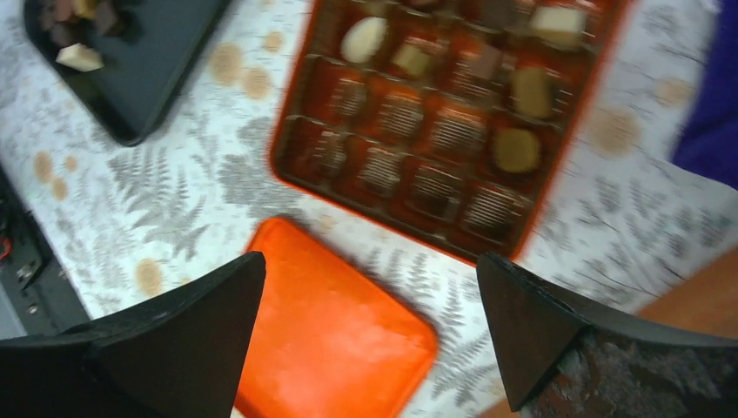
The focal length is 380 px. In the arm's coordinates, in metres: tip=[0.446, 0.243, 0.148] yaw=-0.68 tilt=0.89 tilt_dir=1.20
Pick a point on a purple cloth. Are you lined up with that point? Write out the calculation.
Purple cloth: pixel (706, 156)
Going straight down, the gripper lands at: (424, 236)
Gap right in the picture ≈ 0.152 m
Gap up in the picture ≈ 0.046 m
Picture right, in the arm's axes = (cos(yaw), sin(yaw)) = (cos(-0.68), sin(-0.68)) = (0.778, -0.629)
Picture up, in the arm's axes = (-sin(yaw), cos(yaw)) = (0.629, 0.778)
Move = gap right × picture right + gap up × picture up = 0.152 × (0.778, -0.629) + 0.046 × (0.629, 0.778) = (0.147, -0.060) m
Goal = tip + move = (0.446, 0.243) + (0.147, -0.060) = (0.593, 0.183) m
Distance to move = √(0.147² + (-0.060)²) = 0.159 m
Lined up (within 0.02 m)? 0.159 ≥ 0.02, so no
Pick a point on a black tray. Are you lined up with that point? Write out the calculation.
Black tray: pixel (126, 91)
Going straight down, the gripper lands at: (424, 236)
Gap right in the picture ≈ -0.334 m
Gap up in the picture ≈ 0.140 m
Picture right, in the arm's axes = (cos(yaw), sin(yaw)) = (cos(-0.68), sin(-0.68)) = (0.778, -0.629)
Picture up, in the arm's axes = (-sin(yaw), cos(yaw)) = (0.629, 0.778)
Move = gap right × picture right + gap up × picture up = -0.334 × (0.778, -0.629) + 0.140 × (0.629, 0.778) = (-0.172, 0.319) m
Goal = tip + move = (0.446, 0.243) + (-0.172, 0.319) = (0.274, 0.562) m
Distance to move = √((-0.172)² + 0.319²) = 0.362 m
Lined up (within 0.02 m)? 0.362 ≥ 0.02, so no
